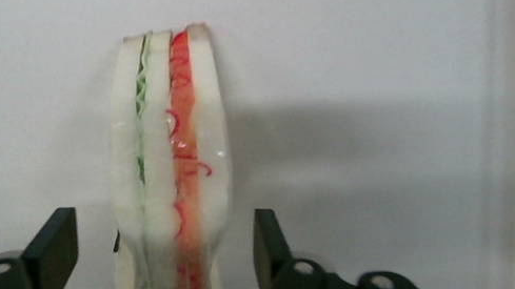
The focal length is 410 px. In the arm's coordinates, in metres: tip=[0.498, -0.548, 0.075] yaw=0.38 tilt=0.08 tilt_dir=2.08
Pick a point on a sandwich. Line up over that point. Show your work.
Sandwich: at (172, 183)
Going straight down, the gripper lands at: (167, 223)
Error right in the image ≈ 0.003 m
Error up in the image ≈ 0.019 m
Image right, in the arm's axes = (cos(yaw), sin(yaw)) = (cos(0.38), sin(0.38)) = (0.929, 0.371)
Image up, in the arm's axes = (-sin(yaw), cos(yaw)) = (-0.371, 0.929)
Move = error right × image right + error up × image up = 0.003 × (0.929, 0.371) + 0.019 × (-0.371, 0.929) = (-0.004, 0.019) m
New position = tip + move = (0.498, -0.548) + (-0.004, 0.019) = (0.494, -0.529) m
Distance to move = √((-0.004)² + 0.019²) = 0.019 m
Lined up to begin with (within 0.02 m)? 0.019 < 0.02, so yes
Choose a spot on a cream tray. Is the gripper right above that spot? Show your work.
Cream tray: at (364, 4)
Going straight down, the gripper lands at: (167, 223)
Error right in the image ≈ 0.104 m
Error up in the image ≈ 0.094 m
Image right, in the arm's axes = (cos(yaw), sin(yaw)) = (cos(0.38), sin(0.38)) = (0.929, 0.371)
Image up, in the arm's axes = (-sin(yaw), cos(yaw)) = (-0.371, 0.929)
Move = error right × image right + error up × image up = 0.104 × (0.929, 0.371) + 0.094 × (-0.371, 0.929) = (0.062, 0.126) m
New position = tip + move = (0.498, -0.548) + (0.062, 0.126) = (0.560, -0.422) m
Distance to move = √(0.062² + 0.126²) = 0.140 m
Lined up (within 0.02 m)? 0.140 ≥ 0.02, so no
